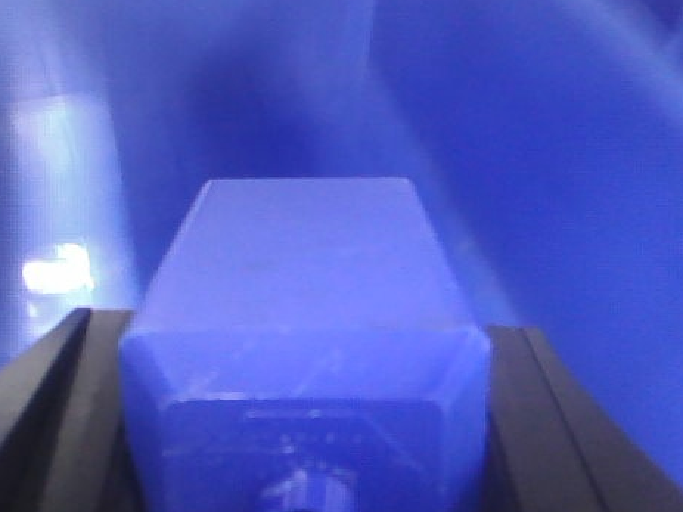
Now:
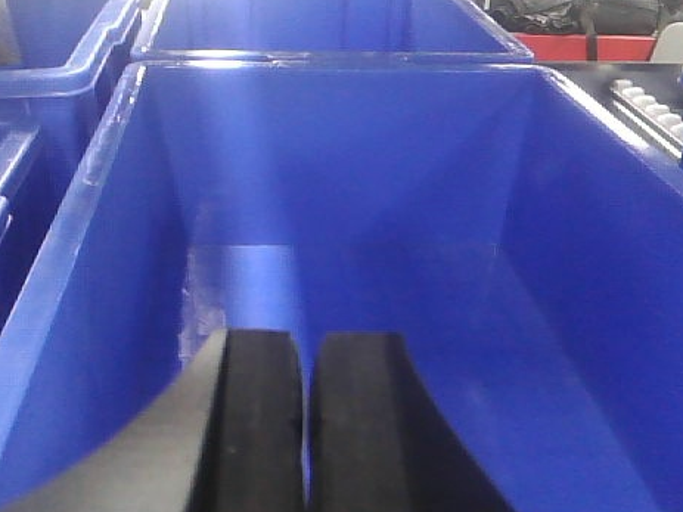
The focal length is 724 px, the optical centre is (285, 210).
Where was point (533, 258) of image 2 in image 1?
[410, 89]
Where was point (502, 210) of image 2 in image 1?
[368, 18]
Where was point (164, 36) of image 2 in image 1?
out of view
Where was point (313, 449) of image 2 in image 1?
on the gripper
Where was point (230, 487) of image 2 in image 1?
on the gripper
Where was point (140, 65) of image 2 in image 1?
out of view
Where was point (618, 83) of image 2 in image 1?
out of view
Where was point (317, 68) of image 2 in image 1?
out of view
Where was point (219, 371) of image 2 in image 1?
on the gripper
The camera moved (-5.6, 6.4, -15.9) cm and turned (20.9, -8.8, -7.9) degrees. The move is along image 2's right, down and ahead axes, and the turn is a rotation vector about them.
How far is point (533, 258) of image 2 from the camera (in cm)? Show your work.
In image 1: (410, 89)
Lens distortion: small
Without the rotation = (410, 89) rotated by (-20.9, 8.8, 7.9) degrees = (529, 384)
Parallax in y = 384 − 258 = 126 px
Pixels from centre = 384 − 210 = 174 px
Depth = (focal length × move down − pixels from centre × move ahead) ÷ parallax = (724 × 6.4 − 174 × (-15.9)) ÷ 126 = (4633.6 − (-2766.6)) ÷ 126 = 7400.2 ÷ 126 = 58.7 cm
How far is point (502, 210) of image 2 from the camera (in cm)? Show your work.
In image 1: (368, 18)
Lens distortion: small
Without the rotation = (368, 18) rotated by (-20.9, 8.8, 7.9) degrees = (489, 306)
Parallax in y = 306 − 210 = 96 px
Pixels from centre = 306 − 210 = 96 px
Depth = (focal length × move down − pixels from centre × move ahead) ÷ parallax = (724 × 6.4 − 96 × (-15.9)) ÷ 96 = (4633.6 − (-1526.4)) ÷ 96 = 6160 ÷ 96 = 64.2 cm
